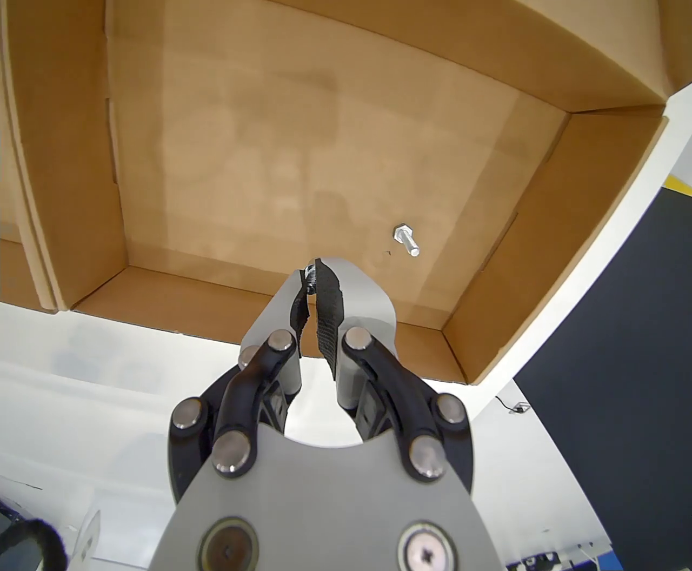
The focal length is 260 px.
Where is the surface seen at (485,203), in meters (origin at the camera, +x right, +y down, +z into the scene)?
(0.116, -0.055, 0.196)

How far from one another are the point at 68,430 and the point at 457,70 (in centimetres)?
66.6

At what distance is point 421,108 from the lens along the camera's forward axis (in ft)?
0.543

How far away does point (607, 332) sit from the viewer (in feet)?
2.051

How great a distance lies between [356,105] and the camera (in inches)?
6.49

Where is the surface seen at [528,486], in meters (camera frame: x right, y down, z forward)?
(1.874, 2.051, 2.296)

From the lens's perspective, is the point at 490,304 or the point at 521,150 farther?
the point at 490,304

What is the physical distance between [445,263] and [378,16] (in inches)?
6.80

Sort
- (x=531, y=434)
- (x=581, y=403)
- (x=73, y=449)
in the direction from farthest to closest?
(x=531, y=434) → (x=581, y=403) → (x=73, y=449)

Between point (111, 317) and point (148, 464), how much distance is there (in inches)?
16.35

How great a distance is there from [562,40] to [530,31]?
0.015 m

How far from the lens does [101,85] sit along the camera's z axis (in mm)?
154

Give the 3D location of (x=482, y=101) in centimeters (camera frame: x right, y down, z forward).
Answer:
(9.7, -11.3, 16.2)

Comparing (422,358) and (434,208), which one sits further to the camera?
(422,358)

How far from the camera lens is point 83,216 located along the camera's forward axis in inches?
6.60

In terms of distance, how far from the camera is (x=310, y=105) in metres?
0.165

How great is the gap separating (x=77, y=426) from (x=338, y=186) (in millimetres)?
528

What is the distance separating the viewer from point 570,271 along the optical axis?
0.502ft

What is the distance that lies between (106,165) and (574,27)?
0.276 meters

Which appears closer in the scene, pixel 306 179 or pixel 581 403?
pixel 306 179

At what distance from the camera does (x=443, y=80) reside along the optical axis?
157 mm

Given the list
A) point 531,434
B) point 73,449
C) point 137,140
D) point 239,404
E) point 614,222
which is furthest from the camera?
point 531,434

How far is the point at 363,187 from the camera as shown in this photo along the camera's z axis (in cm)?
19.1
